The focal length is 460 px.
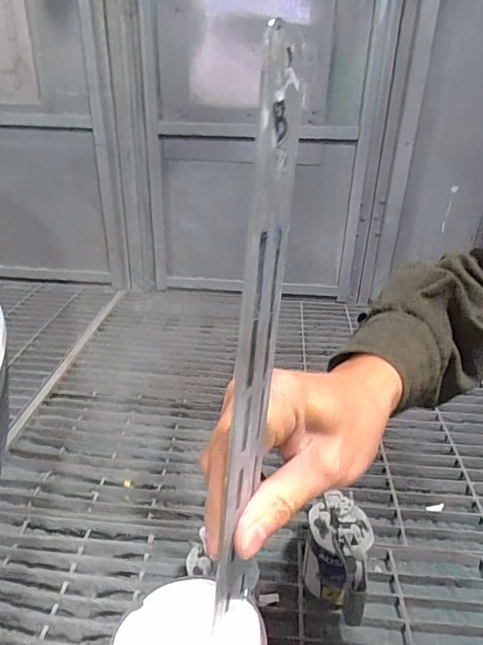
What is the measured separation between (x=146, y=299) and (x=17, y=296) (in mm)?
493

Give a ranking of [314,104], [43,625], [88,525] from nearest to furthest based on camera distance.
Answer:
[43,625] < [88,525] < [314,104]

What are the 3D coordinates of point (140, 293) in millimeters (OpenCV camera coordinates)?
(-404, -115, 1849)

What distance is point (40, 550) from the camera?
91.8 centimetres

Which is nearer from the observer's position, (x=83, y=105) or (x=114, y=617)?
(x=114, y=617)

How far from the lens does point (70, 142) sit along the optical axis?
1621 millimetres

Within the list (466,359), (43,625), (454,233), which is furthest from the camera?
(454,233)

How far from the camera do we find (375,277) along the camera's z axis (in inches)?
71.61

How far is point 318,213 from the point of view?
1.65m

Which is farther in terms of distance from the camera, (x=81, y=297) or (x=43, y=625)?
(x=81, y=297)

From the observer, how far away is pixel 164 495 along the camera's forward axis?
1035mm

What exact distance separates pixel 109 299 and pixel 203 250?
41.6 centimetres

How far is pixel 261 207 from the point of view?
0.17 meters

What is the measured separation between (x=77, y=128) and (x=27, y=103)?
0.22 metres

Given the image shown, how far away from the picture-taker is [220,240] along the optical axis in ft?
5.82

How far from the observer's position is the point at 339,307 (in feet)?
6.00

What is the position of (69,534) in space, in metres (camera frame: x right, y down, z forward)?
(-0.358, 0.440, 0.966)

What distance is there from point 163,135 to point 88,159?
1.014ft

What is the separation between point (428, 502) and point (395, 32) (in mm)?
1321

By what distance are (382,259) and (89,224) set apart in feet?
3.71

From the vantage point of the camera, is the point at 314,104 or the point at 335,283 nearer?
the point at 314,104

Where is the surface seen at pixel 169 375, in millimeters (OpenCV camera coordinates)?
(-219, 161, 1407)

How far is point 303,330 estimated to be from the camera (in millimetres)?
1711
